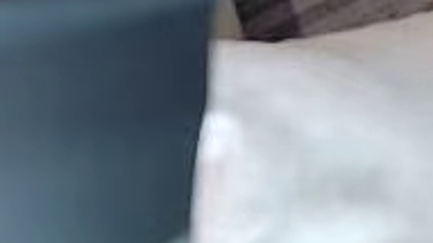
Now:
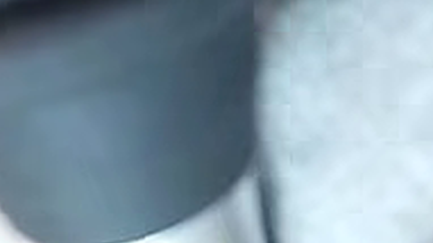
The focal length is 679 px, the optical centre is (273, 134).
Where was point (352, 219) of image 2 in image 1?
[298, 160]
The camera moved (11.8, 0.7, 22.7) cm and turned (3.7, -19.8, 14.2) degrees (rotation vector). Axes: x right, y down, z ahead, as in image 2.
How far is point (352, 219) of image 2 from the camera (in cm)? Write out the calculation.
Match in image 1: (298, 160)
Lens distortion: small
With the camera's turn undone = (298, 160) rotated by (-3.7, 19.8, -14.2) degrees = (556, 169)
Parallax in x = 556 - 352 = 204 px
Pixels from centre = 556 - 273 = 283 px
Depth = (focal length · move right - pixels from centre · move ahead) / parallax = (679 · 11.8 - 283 · 22.7) / 204 = (8012.2 - 6424.1) / 204 = 1588.1 / 204 = 7.8 cm
